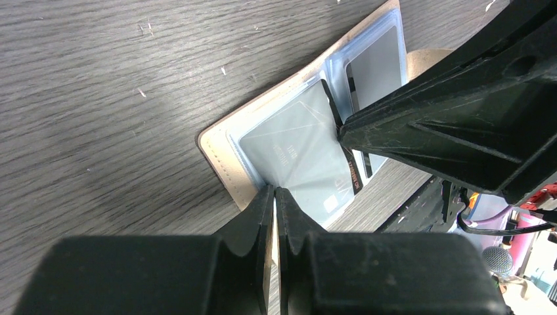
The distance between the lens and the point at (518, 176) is 13 cm.
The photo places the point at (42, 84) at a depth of 9 cm.
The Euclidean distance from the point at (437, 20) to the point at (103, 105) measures 25 cm.
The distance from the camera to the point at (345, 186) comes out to 19 cm.
